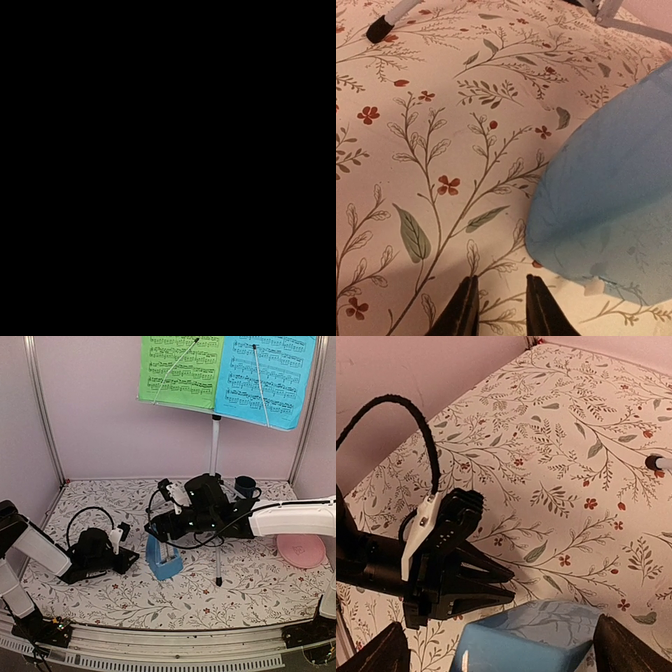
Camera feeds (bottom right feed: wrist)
[INFO] L/R offset to the blue metronome near (x=517, y=657) (inches): 0.2 right
